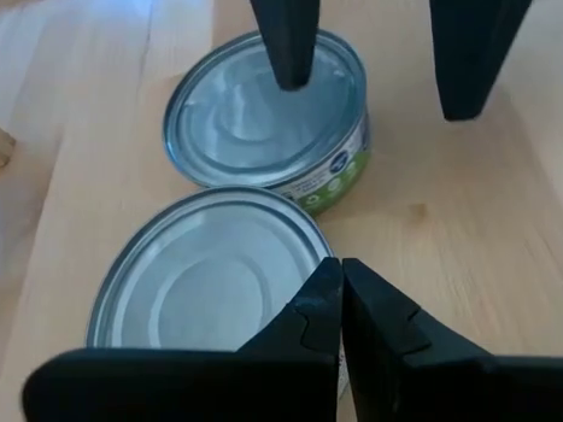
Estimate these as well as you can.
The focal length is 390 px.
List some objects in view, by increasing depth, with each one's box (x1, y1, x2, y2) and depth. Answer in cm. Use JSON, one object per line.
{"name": "silver tin can", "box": [87, 187, 333, 351], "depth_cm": 12.9}
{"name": "silver tin can", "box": [164, 30, 370, 215], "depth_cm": 15.3}

